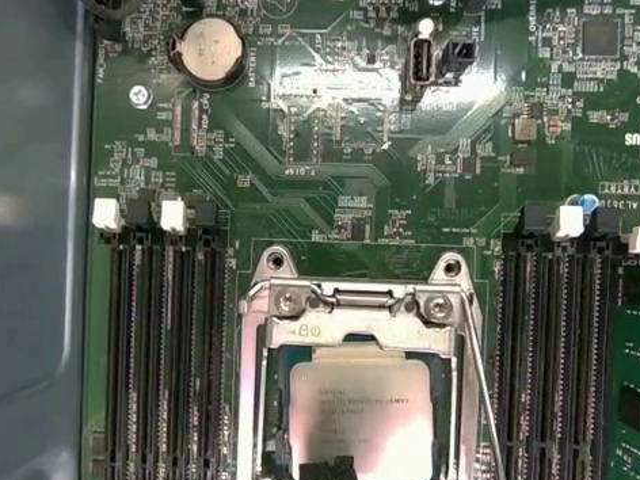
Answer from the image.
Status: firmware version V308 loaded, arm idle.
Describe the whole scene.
The photo looks down on a green computer circuit board with a processor sitting in a metal frame near the bottom. Long dark slots with black and white end clips run along both sides of it. A round silver battery, small connectors and chips are spread across the upper part of the board, and a smooth blue-grey surface lies along the left edge.
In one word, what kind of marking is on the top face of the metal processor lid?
Text
How far is the coin battery at (x=208, y=49) away from the object at (x=269, y=397)?
About 112mm
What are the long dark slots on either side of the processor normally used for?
Holding memory modules
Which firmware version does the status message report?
The status message reports firmware version V308.
